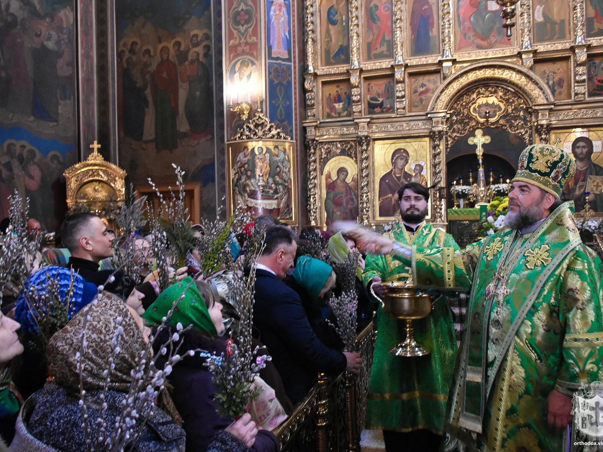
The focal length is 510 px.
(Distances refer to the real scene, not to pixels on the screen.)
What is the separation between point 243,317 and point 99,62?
38.3 feet

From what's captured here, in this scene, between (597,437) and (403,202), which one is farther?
(403,202)

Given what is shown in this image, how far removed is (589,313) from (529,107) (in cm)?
985

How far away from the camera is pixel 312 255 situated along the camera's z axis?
4.06 metres

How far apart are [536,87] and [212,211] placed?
288 inches

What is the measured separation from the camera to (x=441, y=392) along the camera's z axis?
349 cm

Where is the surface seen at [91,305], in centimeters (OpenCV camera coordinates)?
(-57, 22, 138)

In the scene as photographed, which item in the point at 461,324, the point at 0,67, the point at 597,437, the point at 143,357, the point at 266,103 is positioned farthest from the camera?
the point at 266,103

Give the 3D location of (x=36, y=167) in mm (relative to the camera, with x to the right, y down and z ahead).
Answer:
(-4913, -1084, 9472)

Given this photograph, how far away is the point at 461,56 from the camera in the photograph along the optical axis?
1105 centimetres

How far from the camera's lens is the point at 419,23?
11351 millimetres

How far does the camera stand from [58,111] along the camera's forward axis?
10.1 meters

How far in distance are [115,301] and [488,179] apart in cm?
1231

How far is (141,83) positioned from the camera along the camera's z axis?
11.7 metres

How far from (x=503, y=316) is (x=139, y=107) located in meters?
10.8

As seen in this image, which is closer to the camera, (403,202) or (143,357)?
(143,357)

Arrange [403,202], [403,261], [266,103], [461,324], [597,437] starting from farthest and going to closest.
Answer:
1. [266,103]
2. [461,324]
3. [403,202]
4. [403,261]
5. [597,437]

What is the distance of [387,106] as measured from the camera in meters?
11.5

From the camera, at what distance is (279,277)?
2.65 m

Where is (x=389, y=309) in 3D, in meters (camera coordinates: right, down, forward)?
(0.55, 0.52, 3.18)

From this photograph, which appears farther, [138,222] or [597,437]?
[138,222]

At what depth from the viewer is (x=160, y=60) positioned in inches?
458

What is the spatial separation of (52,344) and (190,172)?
1021cm
